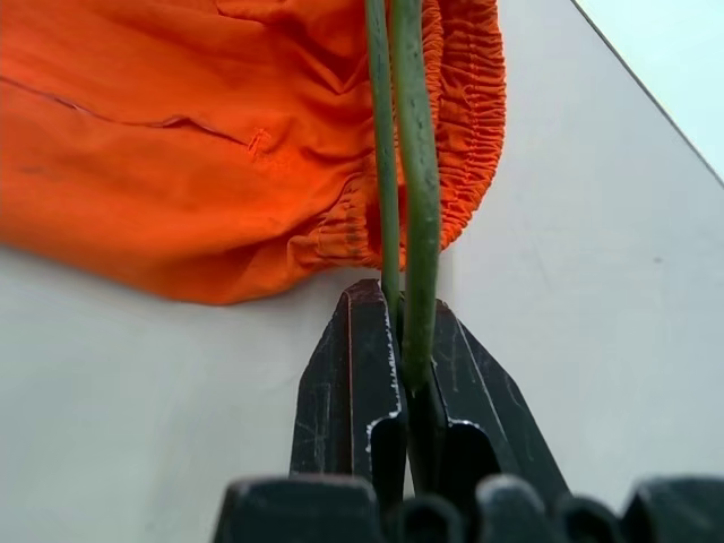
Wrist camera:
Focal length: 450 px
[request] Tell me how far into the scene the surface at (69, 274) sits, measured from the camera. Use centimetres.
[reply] It's about 11.9 centimetres away.
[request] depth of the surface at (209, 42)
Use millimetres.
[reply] Roughly 144 millimetres.
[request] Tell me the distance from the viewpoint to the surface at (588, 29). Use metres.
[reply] The surface at (588, 29) sits about 0.254 metres away.
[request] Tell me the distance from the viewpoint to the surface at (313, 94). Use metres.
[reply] Maybe 0.136 metres.
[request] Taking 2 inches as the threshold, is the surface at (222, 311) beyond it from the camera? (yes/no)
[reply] Yes.
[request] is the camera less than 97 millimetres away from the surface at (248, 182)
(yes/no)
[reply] No.
